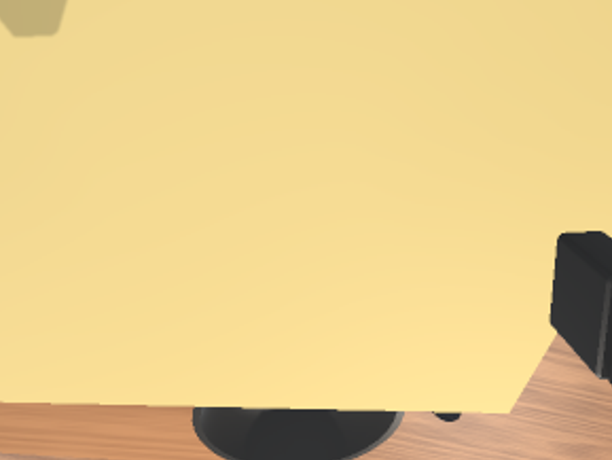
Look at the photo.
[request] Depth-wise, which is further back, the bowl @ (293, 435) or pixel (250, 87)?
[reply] bowl @ (293, 435)
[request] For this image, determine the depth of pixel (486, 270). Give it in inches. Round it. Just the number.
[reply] 6
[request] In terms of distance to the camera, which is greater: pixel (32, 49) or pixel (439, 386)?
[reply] pixel (439, 386)
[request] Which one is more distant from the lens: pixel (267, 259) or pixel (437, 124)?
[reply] pixel (267, 259)
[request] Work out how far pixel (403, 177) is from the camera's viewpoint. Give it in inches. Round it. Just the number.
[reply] 5
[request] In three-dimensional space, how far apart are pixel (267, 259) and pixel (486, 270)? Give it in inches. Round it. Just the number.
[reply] 2
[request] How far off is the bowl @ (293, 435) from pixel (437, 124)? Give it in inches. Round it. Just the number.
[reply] 7
